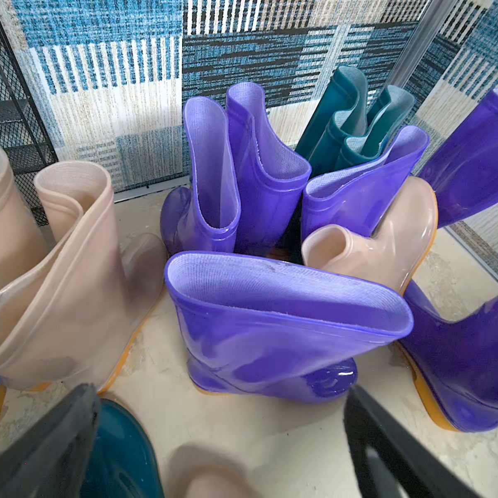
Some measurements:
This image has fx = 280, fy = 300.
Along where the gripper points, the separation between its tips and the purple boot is 0.075 meters.
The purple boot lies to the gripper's right.
